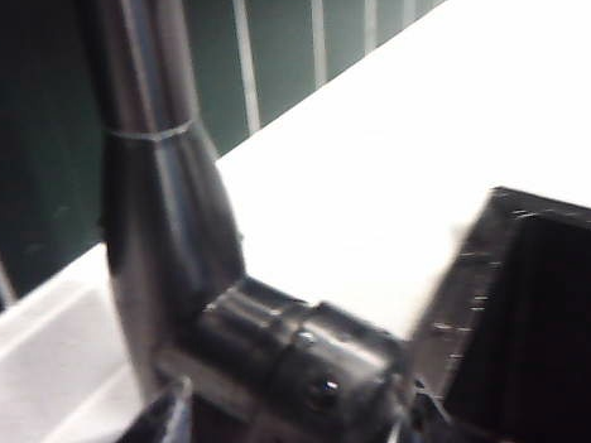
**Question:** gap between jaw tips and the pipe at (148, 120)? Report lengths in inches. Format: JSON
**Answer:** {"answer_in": 3.1}

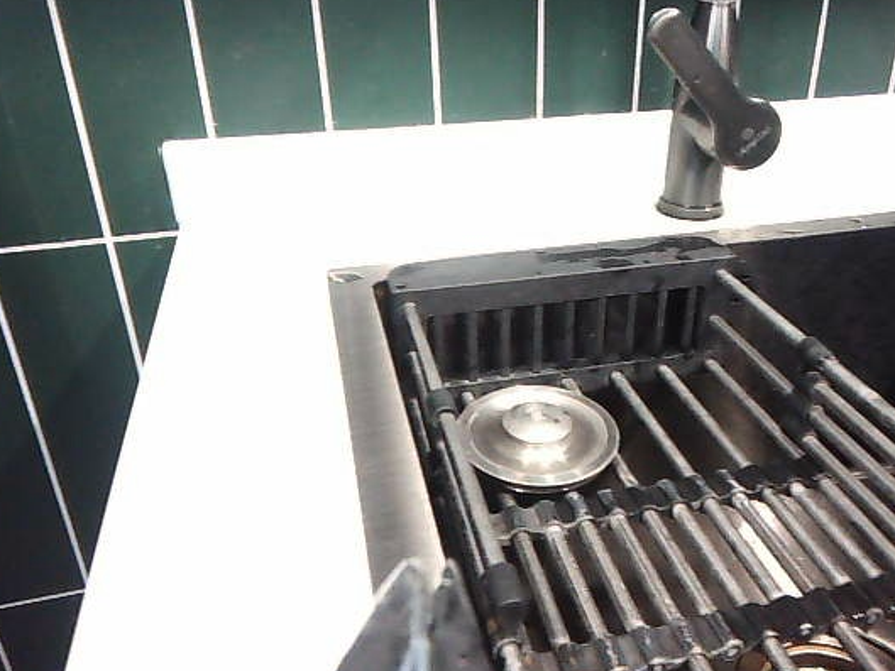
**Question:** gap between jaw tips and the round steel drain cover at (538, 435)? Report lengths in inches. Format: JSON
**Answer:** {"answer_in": 12.0}

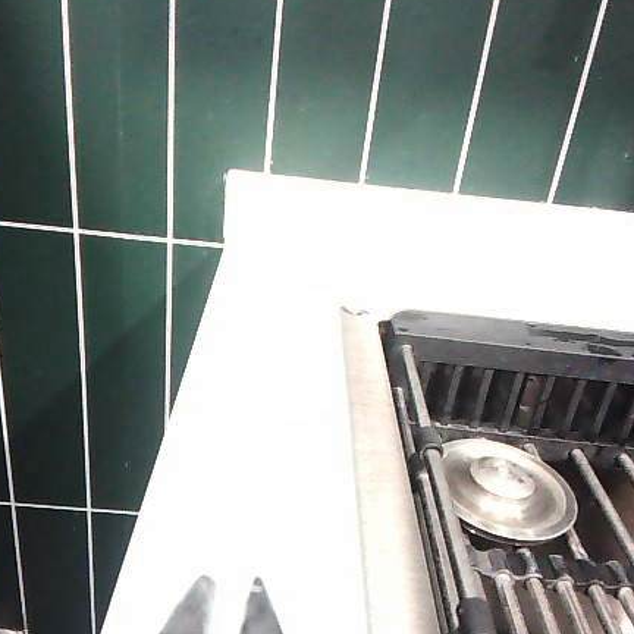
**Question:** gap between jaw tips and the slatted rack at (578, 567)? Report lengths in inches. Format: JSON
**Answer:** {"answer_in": 12.3}

